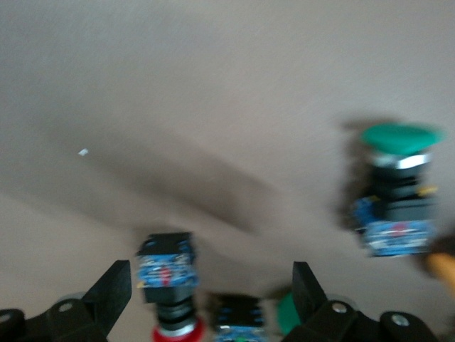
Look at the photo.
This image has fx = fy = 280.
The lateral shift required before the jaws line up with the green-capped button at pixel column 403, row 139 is 0.101 m right.
